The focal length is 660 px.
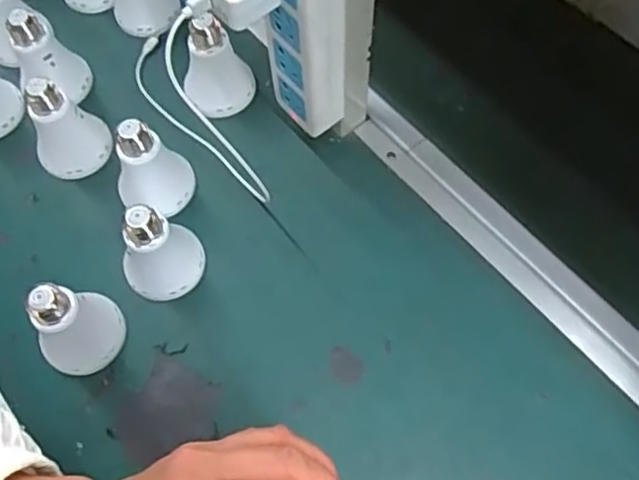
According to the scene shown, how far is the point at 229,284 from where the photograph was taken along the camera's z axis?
542mm

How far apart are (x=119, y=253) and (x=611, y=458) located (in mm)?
406

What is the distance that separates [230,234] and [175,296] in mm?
72

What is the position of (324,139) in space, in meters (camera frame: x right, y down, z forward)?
(0.004, -0.090, 0.594)

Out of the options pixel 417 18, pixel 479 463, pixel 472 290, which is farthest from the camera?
pixel 417 18

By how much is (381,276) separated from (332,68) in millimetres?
171

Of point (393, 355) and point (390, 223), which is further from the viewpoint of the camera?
point (390, 223)

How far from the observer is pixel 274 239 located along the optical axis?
1.820 feet

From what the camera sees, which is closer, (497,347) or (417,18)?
(497,347)

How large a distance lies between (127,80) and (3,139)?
0.129 m

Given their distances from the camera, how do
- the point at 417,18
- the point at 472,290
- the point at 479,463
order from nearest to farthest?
1. the point at 479,463
2. the point at 472,290
3. the point at 417,18

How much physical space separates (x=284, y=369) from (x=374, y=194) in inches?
6.79

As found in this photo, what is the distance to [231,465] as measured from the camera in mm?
271

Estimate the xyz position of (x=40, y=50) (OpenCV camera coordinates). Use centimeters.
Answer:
(-24.4, -16.5, 56.9)

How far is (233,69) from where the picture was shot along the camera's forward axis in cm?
57.2

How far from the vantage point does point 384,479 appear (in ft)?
1.529

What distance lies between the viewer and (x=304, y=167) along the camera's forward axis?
0.585 m

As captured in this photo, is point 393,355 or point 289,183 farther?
point 289,183

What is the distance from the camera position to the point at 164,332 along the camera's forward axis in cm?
52.0

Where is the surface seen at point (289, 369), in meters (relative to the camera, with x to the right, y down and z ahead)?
(-0.024, 0.101, 0.506)

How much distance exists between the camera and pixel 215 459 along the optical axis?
0.893 feet

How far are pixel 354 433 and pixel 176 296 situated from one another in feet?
0.586

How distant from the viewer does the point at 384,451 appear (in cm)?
47.7
